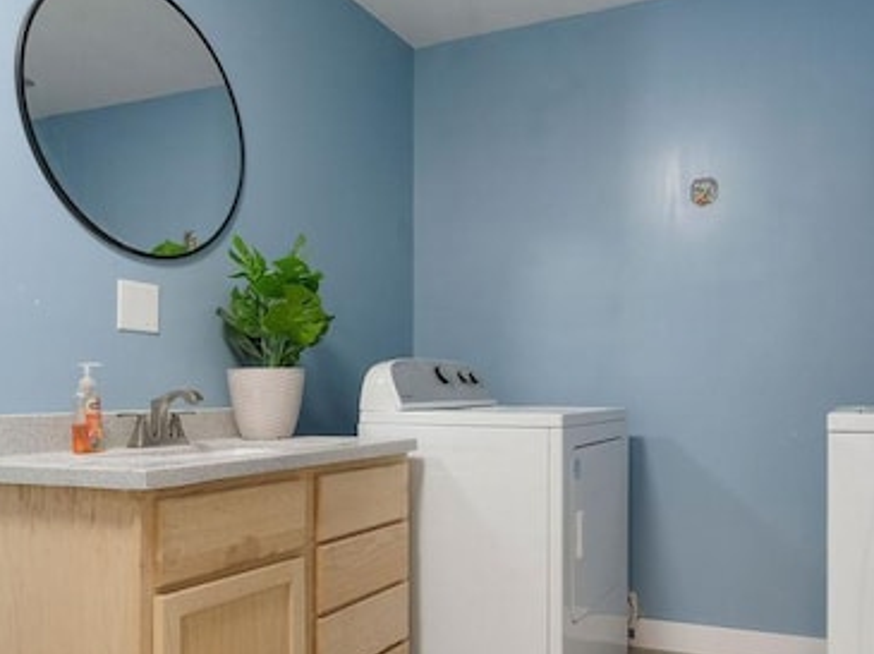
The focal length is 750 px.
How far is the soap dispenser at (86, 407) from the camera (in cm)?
165.5
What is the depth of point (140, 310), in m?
1.91
